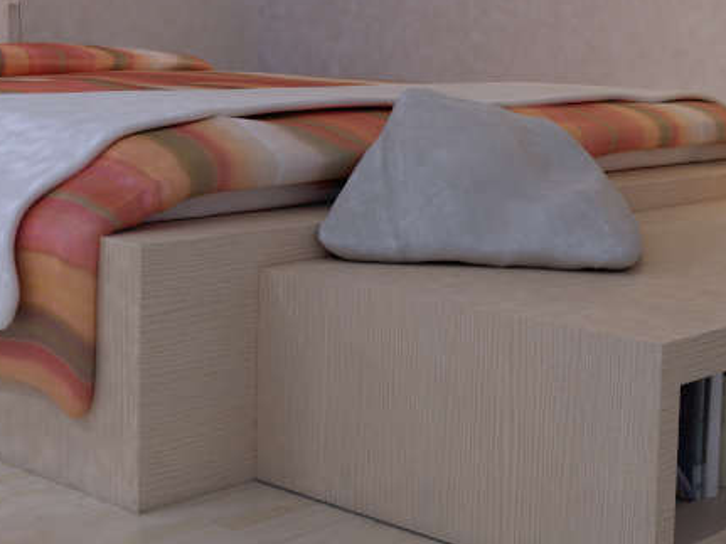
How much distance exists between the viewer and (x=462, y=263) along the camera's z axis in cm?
217

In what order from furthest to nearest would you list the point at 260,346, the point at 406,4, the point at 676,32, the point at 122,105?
the point at 406,4
the point at 676,32
the point at 122,105
the point at 260,346

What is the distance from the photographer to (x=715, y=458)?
6.36 feet

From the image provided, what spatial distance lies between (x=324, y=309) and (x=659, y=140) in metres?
1.22

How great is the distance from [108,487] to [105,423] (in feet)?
0.28

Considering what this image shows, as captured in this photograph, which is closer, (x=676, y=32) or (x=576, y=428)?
(x=576, y=428)

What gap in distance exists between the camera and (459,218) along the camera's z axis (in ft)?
7.01

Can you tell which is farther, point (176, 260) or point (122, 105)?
point (122, 105)

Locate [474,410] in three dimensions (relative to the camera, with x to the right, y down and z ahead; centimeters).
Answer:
(14, 17, 186)

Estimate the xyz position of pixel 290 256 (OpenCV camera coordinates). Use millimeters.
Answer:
(-104, -22, 2136)

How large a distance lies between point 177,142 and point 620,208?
0.67 metres

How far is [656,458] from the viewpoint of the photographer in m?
1.69

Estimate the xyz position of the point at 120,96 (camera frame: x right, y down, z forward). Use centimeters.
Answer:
(-40, -29, 241)

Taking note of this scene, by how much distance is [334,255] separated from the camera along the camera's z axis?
2204 millimetres

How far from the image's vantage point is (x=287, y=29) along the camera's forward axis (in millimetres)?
6044

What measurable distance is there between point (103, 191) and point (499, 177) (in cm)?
58

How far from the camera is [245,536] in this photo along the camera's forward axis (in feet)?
6.29

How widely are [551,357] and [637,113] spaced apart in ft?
4.44

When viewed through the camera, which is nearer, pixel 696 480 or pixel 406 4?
pixel 696 480

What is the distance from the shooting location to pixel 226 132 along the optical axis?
86.8 inches

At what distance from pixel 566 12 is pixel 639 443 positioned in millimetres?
3615

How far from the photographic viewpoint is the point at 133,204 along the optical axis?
6.62 ft

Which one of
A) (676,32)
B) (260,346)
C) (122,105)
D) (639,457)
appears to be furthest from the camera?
(676,32)
